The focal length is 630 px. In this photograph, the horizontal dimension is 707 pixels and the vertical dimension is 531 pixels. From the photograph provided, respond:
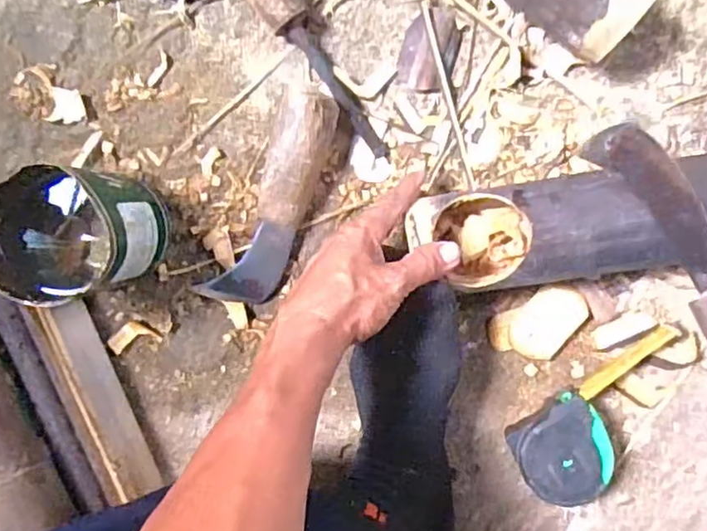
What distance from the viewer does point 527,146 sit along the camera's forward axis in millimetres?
528

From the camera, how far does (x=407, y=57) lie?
0.526 metres

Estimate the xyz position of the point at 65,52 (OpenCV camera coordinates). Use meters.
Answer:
(-0.247, -0.182, 0.545)

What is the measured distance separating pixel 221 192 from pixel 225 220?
0.078 feet

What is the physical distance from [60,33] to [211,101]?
0.461 ft

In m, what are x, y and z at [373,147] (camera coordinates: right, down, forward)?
(0.017, -0.100, 0.533)

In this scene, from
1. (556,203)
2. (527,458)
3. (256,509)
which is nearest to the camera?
(256,509)

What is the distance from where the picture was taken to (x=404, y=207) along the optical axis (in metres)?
0.484

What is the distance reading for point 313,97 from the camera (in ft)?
1.616

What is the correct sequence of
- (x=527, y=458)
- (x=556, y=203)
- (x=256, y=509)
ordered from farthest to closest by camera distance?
1. (x=527, y=458)
2. (x=556, y=203)
3. (x=256, y=509)

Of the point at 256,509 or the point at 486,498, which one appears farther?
the point at 486,498

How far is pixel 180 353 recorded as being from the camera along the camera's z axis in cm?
56.1

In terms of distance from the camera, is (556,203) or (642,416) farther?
(642,416)

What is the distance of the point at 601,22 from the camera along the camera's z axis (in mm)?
450

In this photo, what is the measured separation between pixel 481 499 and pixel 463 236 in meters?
0.233

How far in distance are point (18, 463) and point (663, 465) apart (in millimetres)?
541

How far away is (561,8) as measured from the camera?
1.490ft

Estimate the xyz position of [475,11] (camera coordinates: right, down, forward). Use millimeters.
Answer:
(100, -210, 520)

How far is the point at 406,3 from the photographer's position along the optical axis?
1.728 feet

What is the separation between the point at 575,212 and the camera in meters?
0.457

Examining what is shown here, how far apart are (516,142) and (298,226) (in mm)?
197

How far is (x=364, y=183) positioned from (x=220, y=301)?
163 mm
